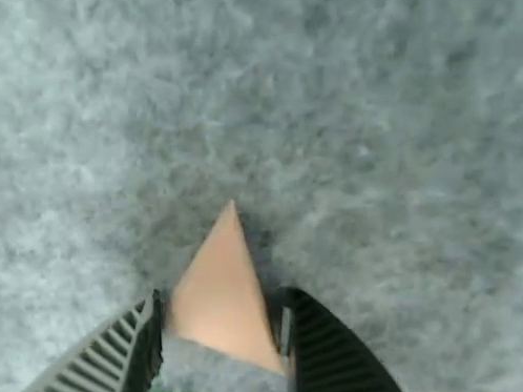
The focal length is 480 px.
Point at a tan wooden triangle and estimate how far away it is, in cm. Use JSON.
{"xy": [223, 277], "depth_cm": 11.3}
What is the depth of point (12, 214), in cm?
11.6
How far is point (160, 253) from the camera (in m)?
0.119
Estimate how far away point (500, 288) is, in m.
0.126
